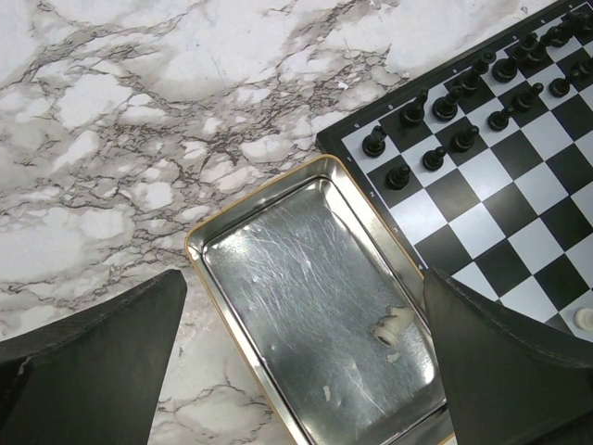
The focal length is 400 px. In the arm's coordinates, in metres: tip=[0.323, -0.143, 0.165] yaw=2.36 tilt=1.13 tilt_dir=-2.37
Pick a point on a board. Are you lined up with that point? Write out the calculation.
Board: at (557, 209)
Spot straight below the gripper: (301, 305)
Offset right in the image ≈ 0.193 m
Offset up in the image ≈ 0.071 m
Image right, in the arm's axes = (cos(yaw), sin(yaw)) = (cos(2.36), sin(2.36)) = (-0.710, 0.704)
Image up, in the arm's axes = (-sin(yaw), cos(yaw)) = (-0.704, -0.710)
Move = offset right × image right + offset up × image up = 0.193 × (-0.710, 0.704) + 0.071 × (-0.704, -0.710) = (-0.187, 0.085) m
Target = tip + move = (0.323, -0.143) + (-0.187, 0.085) = (0.136, -0.058) m
Length of the move = √((-0.187)² + 0.085²) = 0.205 m
Lined up (within 0.02 m)? 0.205 ≥ 0.02, so no
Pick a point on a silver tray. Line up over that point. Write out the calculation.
Silver tray: at (306, 268)
Spot straight below the gripper: (301, 305)
Offset right in the image ≈ 0.003 m
Offset up in the image ≈ 0.027 m
Image right, in the arm's axes = (cos(yaw), sin(yaw)) = (cos(2.36), sin(2.36)) = (-0.710, 0.704)
Image up, in the arm's axes = (-sin(yaw), cos(yaw)) = (-0.704, -0.710)
Move = offset right × image right + offset up × image up = 0.003 × (-0.710, 0.704) + 0.027 × (-0.704, -0.710) = (-0.021, -0.017) m
Target = tip + move = (0.323, -0.143) + (-0.021, -0.017) = (0.302, -0.160) m
Length of the move = √((-0.021)² + (-0.017)²) = 0.027 m
Lined up before moving (within 0.02 m)? 0.027 ≥ 0.02, so no
